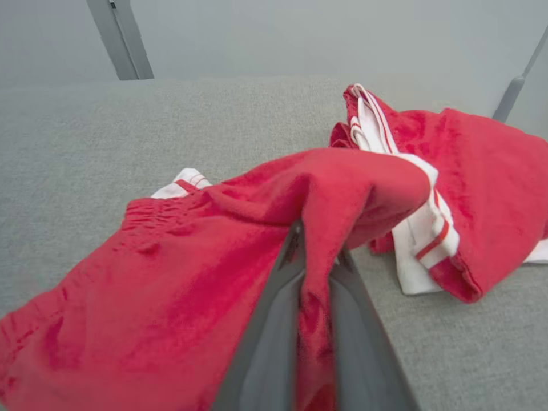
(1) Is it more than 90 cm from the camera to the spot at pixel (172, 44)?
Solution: nope
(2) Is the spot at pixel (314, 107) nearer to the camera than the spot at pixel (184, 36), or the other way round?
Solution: the spot at pixel (314, 107)
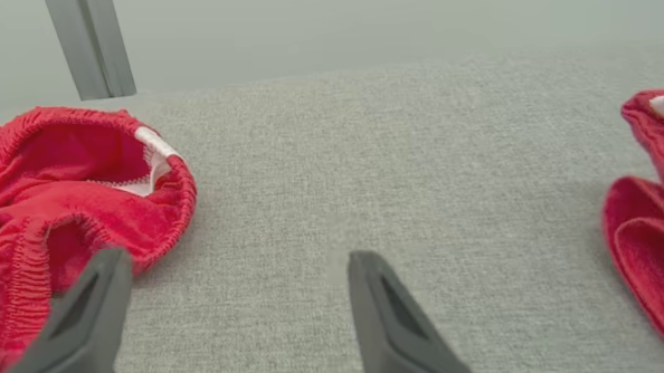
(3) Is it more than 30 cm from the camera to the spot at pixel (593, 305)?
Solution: nope
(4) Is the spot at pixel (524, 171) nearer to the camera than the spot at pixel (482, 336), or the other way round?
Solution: the spot at pixel (482, 336)
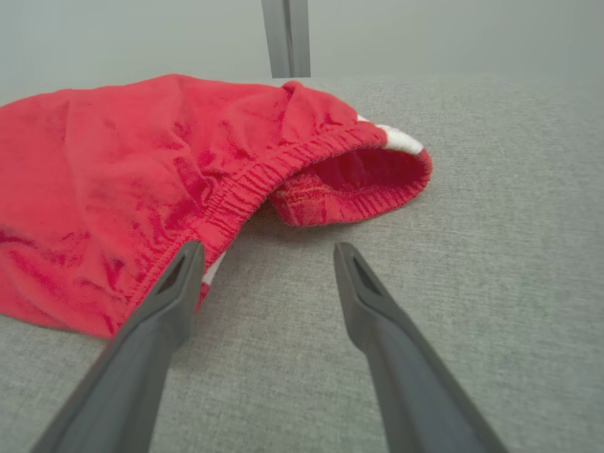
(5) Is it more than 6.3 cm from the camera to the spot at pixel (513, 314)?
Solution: yep
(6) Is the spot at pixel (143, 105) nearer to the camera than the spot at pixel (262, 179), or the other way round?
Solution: the spot at pixel (262, 179)
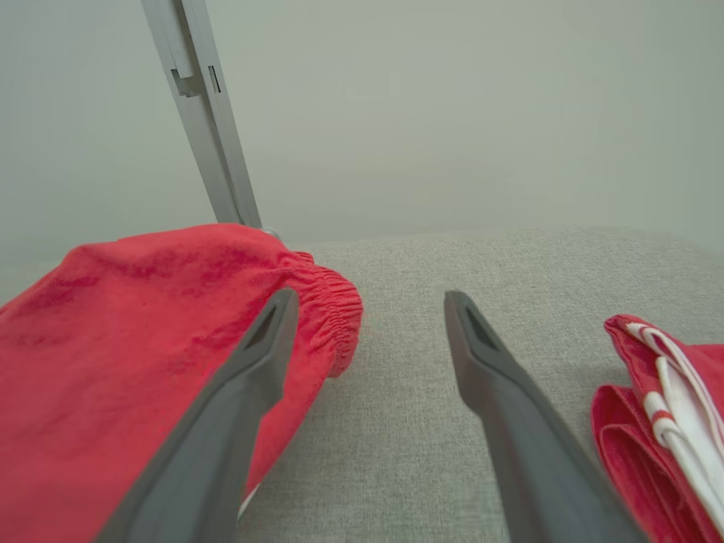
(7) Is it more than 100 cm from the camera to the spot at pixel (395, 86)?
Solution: nope
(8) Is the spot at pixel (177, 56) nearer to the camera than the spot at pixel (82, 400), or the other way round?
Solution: the spot at pixel (82, 400)
